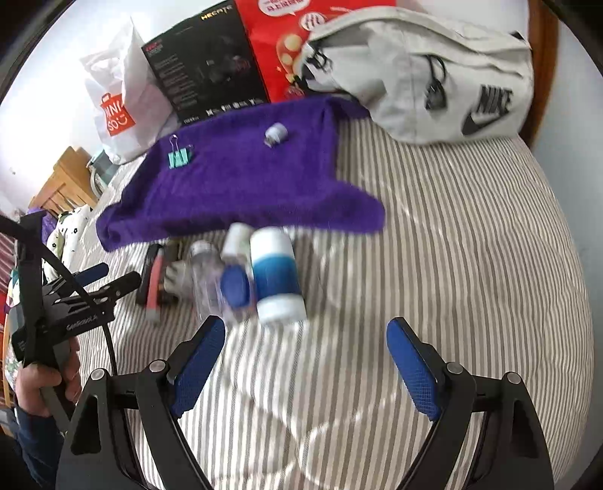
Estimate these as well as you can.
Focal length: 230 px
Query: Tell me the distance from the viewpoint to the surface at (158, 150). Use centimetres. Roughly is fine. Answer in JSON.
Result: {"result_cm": 34}
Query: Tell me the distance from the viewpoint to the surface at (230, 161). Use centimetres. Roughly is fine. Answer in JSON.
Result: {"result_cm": 29}
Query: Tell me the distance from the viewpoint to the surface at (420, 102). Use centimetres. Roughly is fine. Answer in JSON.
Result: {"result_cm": 19}
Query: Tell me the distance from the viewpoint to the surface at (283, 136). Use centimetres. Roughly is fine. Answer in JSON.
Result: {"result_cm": 28}
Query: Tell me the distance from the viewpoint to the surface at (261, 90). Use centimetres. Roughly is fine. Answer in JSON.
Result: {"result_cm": 34}
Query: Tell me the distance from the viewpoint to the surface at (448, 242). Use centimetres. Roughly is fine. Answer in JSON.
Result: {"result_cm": 19}
